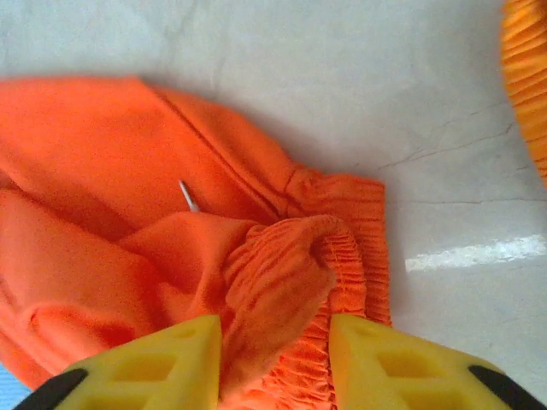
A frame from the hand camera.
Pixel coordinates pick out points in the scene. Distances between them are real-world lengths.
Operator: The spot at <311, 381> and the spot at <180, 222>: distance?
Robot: about 3.6 in
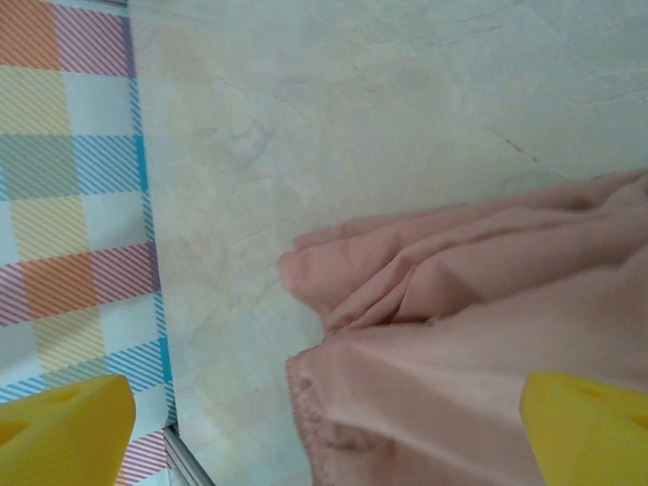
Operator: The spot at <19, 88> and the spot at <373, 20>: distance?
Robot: about 21.1 in
